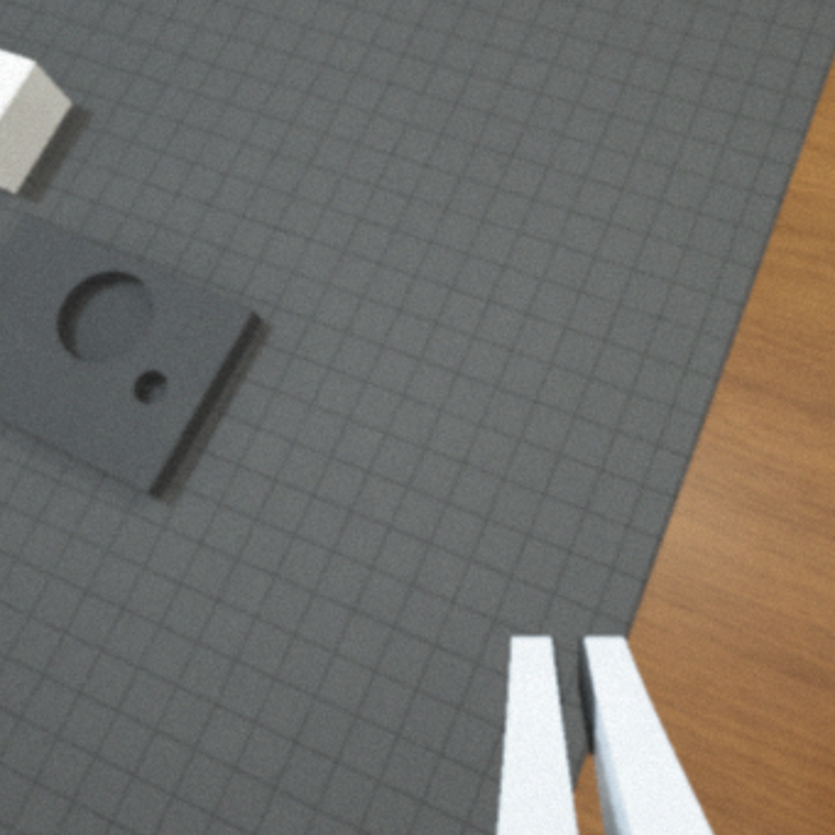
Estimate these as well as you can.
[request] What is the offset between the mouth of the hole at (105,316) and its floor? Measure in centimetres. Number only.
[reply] 0.6
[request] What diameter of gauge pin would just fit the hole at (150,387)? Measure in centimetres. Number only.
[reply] 1.2
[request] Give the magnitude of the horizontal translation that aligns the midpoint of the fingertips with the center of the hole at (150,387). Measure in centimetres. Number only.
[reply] 15.5
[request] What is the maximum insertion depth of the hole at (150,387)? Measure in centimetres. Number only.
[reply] 0.6
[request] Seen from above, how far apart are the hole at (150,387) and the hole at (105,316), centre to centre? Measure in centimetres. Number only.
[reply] 3.2
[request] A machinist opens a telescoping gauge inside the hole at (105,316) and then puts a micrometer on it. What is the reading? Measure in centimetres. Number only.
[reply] 3.4
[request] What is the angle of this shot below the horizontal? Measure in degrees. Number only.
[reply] 71
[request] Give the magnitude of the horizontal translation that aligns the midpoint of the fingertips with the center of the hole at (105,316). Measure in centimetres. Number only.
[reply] 18.5
